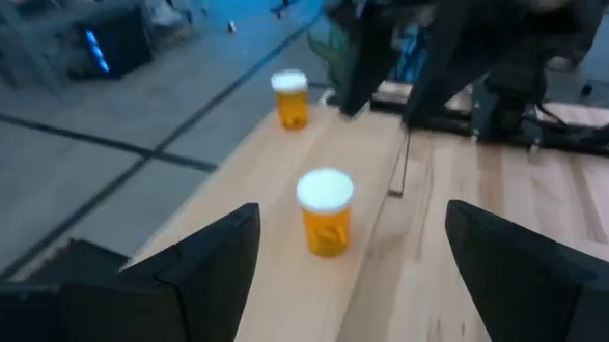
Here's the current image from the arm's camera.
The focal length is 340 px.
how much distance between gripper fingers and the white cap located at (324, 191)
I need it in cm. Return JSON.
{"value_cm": 15.8}
